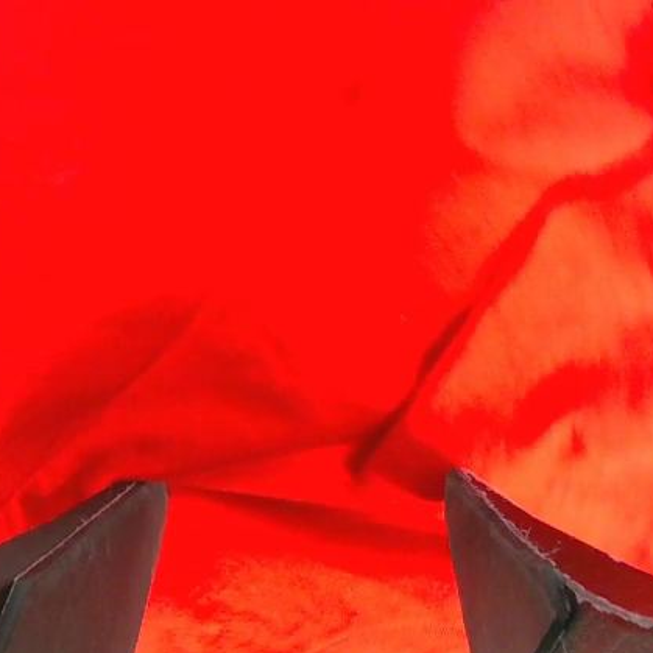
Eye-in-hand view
(1) how far is the red cloth located at (279, 257) off the gripper centerline, left or right? Tell me briefly.
Solution: Looks like 0.3 cm to the left.
(2) how much further does the gripper need to advance to be level with the red cloth located at (279, 257)
Tell me briefly.
Solution: Roughly 2.1 cm ahead of the tips.
